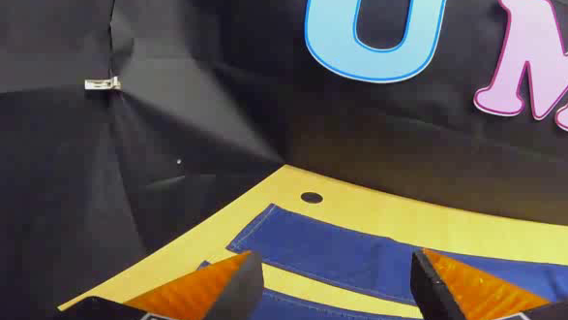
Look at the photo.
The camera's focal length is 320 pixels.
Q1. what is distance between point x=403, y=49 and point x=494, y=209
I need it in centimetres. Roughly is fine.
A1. Estimated: 48 cm.

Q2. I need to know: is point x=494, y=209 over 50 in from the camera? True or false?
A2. false

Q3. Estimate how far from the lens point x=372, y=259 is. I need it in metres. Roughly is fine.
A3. It's roughly 0.49 m from the lens.

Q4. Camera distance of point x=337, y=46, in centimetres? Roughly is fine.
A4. Approximately 58 cm.

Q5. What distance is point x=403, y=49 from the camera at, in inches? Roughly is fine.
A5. 21 in, roughly.

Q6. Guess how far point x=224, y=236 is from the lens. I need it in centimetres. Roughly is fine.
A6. I'd say 54 cm.

